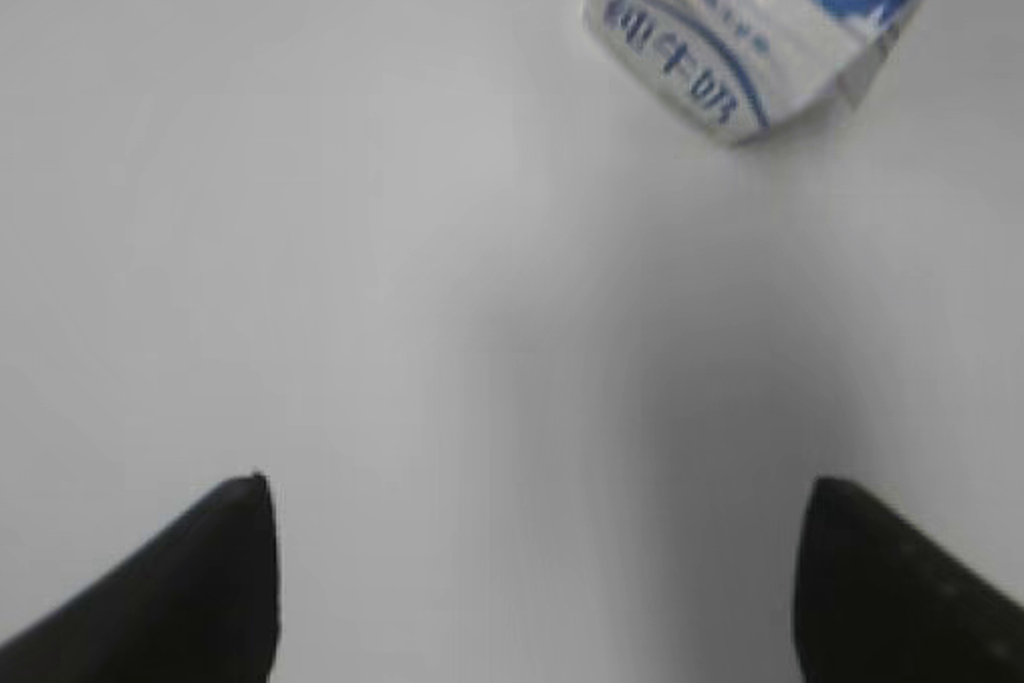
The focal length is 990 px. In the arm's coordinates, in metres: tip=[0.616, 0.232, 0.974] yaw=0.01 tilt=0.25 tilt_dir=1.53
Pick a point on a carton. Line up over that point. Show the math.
Carton: at (744, 7)
Where the gripper would land: (517, 328)
Error right in the picture ≈ 0.045 m
Error up in the picture ≈ 0.084 m
Picture right, in the arm's axes = (cos(yaw), sin(yaw)) = (cos(0.01), sin(0.01)) = (1.000, 0.010)
Picture up, in the arm's axes = (-sin(yaw), cos(yaw)) = (-0.010, 1.000)
Move = error right × picture right + error up × picture up = 0.045 × (1.000, 0.010) + 0.084 × (-0.010, 1.000) = (0.044, 0.084) m
Goal = tip + move = (0.616, 0.232) + (0.044, 0.084) = (0.660, 0.316) m
Length of the move = √(0.044² + 0.084²) = 0.095 m
Already lined up (within 0.02 m)? 0.095 ≥ 0.02, so no
